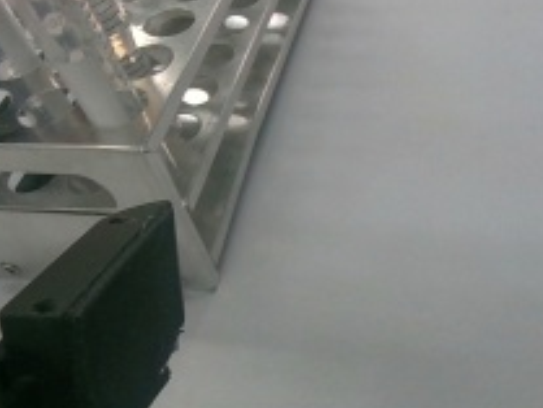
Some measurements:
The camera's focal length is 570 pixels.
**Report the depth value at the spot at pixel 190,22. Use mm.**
215 mm

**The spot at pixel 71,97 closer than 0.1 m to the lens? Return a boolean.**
false

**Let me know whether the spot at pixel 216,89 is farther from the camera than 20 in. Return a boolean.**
false

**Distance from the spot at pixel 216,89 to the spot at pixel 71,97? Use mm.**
61 mm

